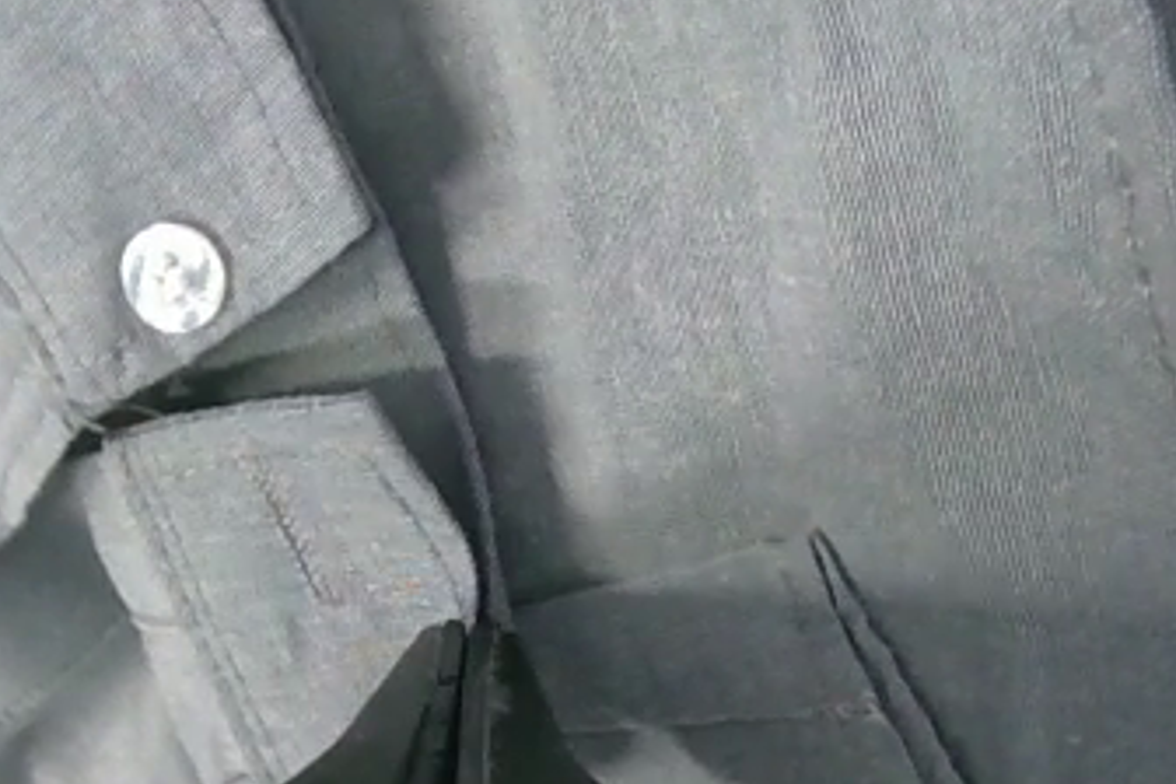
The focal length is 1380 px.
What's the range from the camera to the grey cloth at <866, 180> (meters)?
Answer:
It's about 0.114 meters away.
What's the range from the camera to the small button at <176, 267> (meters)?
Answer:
It's about 0.145 meters away.
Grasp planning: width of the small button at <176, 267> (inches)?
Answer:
0.5 inches or so.
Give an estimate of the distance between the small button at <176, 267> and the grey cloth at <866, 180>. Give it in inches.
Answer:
My estimate is 2.8 inches.
